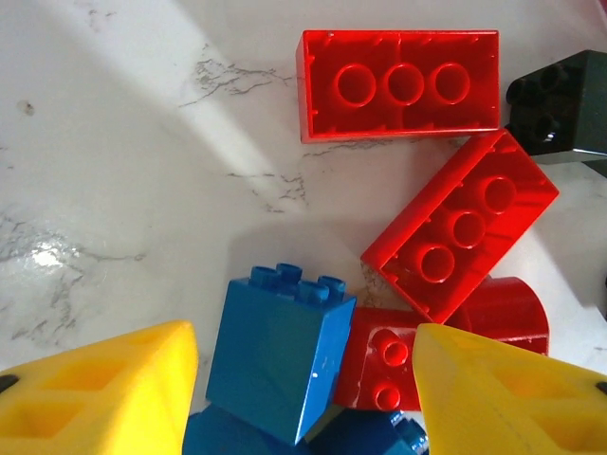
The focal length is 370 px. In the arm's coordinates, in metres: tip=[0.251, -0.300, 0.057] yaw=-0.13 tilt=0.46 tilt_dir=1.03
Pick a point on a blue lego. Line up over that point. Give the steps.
Blue lego: pixel (285, 322)
Going straight down, the gripper lands at: (303, 335)
Offset right in the image: about -0.004 m
Offset up in the image: about 0.002 m
Image right, in the arm's axes = (cos(yaw), sin(yaw)) = (cos(-0.13), sin(-0.13)) = (0.992, -0.130)
Image up, in the arm's axes = (-sin(yaw), cos(yaw)) = (0.130, 0.992)
Move = offset right * image right + offset up * image up = -0.004 * (0.992, -0.130) + 0.002 * (0.130, 0.992) = (-0.004, 0.003) m
Target = tip + move = (0.251, -0.300) + (-0.004, 0.003) = (0.247, -0.297) m
Length of the move = sqrt((-0.004)^2 + 0.003^2) = 0.005 m
Lined up already (within 0.02 m)? 0.005 < 0.02, so yes
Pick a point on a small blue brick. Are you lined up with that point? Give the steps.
Small blue brick: pixel (213, 431)
Going straight down, the gripper lands at: (303, 335)
Offset right in the image: about -0.025 m
Offset up in the image: about -0.039 m
Image right, in the arm's axes = (cos(yaw), sin(yaw)) = (cos(-0.13), sin(-0.13)) = (0.992, -0.130)
Image up, in the arm's axes = (-sin(yaw), cos(yaw)) = (0.130, 0.992)
Move = offset right * image right + offset up * image up = -0.025 * (0.992, -0.130) + (-0.039) * (0.130, 0.992) = (-0.030, -0.035) m
Target = tip + move = (0.251, -0.300) + (-0.030, -0.035) = (0.221, -0.335) m
Length of the move = sqrt((-0.030)^2 + (-0.035)^2) = 0.046 m
Lined up (within 0.02 m)? 0.046 >= 0.02, so no
